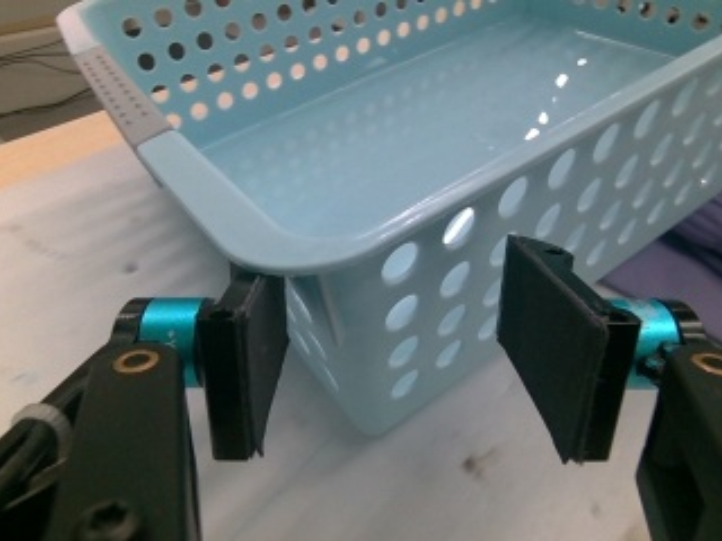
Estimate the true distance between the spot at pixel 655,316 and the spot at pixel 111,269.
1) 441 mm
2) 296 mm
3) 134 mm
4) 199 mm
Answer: 4)
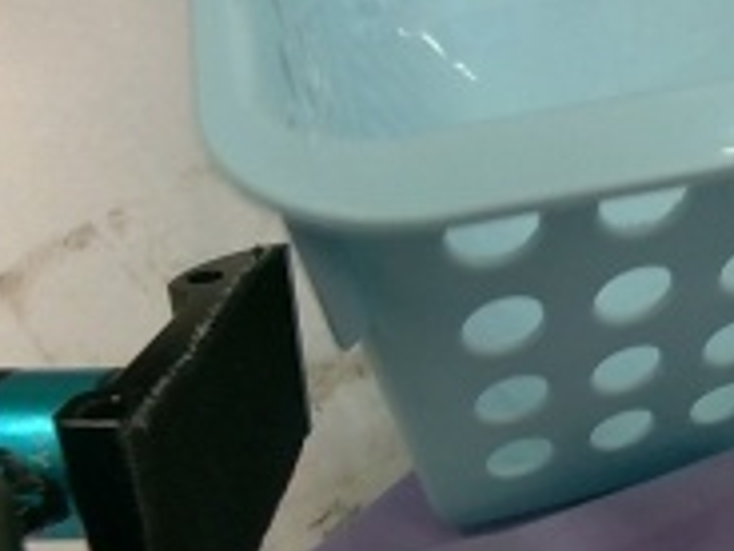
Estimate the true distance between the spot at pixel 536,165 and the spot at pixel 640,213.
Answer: 17 mm.
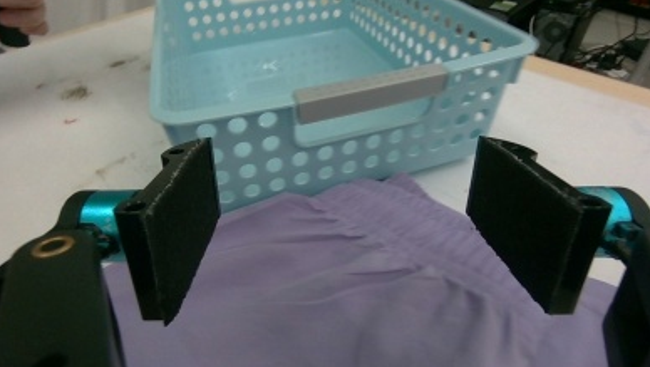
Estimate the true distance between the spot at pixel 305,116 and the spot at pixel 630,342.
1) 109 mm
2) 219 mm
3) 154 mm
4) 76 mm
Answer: 3)
